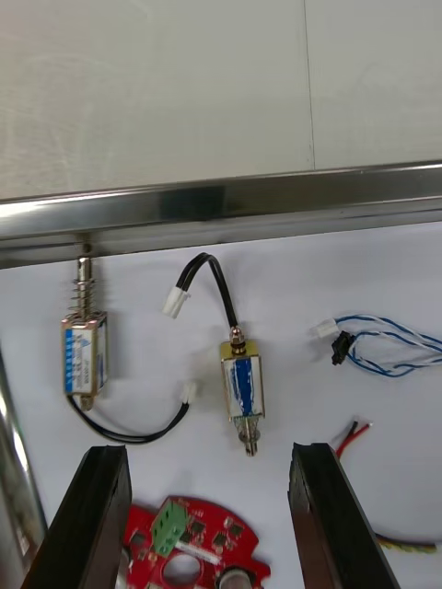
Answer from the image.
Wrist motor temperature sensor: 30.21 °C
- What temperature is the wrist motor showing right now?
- 30.21 °C
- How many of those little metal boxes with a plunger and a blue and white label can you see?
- There are two of them.
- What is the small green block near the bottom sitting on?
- The green block is on the red circuit board.
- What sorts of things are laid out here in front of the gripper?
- Two small solenoid-like devices, a red circuit board, and several wires with connectors
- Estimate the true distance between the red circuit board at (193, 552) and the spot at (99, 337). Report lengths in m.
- I get 0.120 m.
